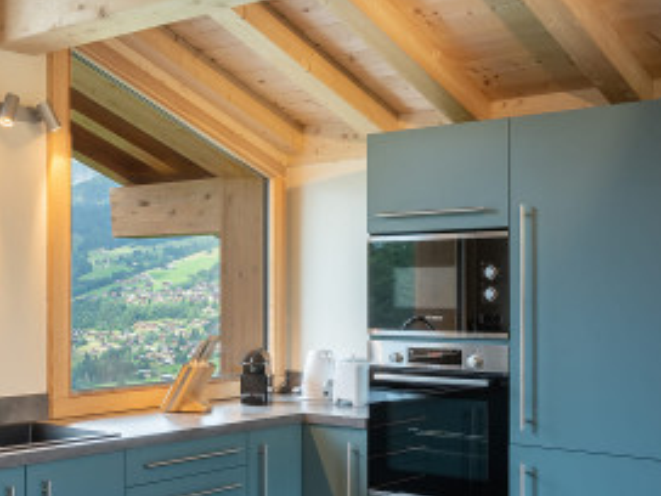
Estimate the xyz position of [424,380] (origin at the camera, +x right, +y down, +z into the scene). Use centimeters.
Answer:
(35, 51, 390)

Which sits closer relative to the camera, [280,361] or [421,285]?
[421,285]

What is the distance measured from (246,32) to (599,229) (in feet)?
4.75

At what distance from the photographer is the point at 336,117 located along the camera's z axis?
185 inches

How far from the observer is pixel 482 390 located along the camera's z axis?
377 centimetres

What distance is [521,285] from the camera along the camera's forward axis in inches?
146

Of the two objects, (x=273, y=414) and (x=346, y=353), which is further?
(x=346, y=353)

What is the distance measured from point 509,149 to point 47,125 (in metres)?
1.70

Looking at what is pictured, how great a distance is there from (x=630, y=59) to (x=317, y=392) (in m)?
1.88

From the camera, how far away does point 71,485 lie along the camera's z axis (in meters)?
3.16

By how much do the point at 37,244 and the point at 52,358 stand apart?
17.2 inches

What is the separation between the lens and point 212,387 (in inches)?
179

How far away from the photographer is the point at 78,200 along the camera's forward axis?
4.03 metres

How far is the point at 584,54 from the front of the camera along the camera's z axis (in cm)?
366

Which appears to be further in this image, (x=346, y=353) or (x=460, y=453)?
(x=346, y=353)

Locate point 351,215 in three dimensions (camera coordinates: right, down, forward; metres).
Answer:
(0.09, -0.15, 4.75)

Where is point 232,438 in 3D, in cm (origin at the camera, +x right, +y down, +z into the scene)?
(-37, 71, 376)

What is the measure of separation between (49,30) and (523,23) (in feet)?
5.46

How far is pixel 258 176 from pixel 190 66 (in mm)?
762

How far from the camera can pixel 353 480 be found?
3946 mm

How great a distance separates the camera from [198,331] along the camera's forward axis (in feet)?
15.1
